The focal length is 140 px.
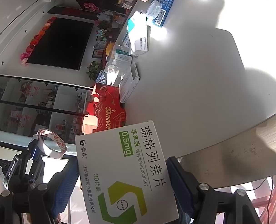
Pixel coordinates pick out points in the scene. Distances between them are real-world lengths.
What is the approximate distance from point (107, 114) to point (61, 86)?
187.6 cm

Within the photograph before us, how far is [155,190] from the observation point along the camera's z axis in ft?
0.301

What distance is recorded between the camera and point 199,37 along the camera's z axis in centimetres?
17.2

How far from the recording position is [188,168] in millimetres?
154

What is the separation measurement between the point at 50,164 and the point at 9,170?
1.159 meters

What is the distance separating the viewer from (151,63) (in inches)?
11.70

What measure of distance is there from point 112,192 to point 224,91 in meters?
0.148

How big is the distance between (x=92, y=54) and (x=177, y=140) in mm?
2934

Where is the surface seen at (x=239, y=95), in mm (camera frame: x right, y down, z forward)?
(105, -18, 116)

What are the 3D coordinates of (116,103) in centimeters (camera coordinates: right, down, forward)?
(-6.1, -2.5, 39.8)

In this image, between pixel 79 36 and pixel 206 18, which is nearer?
pixel 206 18

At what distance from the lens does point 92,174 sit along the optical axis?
9.5 cm

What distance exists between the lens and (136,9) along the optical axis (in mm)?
463

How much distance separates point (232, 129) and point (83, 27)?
3768 millimetres

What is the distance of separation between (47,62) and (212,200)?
2.722 metres

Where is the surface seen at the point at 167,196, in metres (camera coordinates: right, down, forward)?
(0.024, 0.063, 0.089)

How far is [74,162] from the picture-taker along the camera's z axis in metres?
0.094

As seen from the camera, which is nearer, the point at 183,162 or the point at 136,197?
the point at 136,197

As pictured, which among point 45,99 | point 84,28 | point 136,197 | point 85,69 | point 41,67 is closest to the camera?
point 136,197

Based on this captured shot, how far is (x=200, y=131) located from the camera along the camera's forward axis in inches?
6.15

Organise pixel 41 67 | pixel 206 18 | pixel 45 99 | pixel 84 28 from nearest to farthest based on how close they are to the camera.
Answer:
1. pixel 206 18
2. pixel 45 99
3. pixel 41 67
4. pixel 84 28

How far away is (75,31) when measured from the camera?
2.631 metres

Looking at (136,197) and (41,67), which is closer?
(136,197)
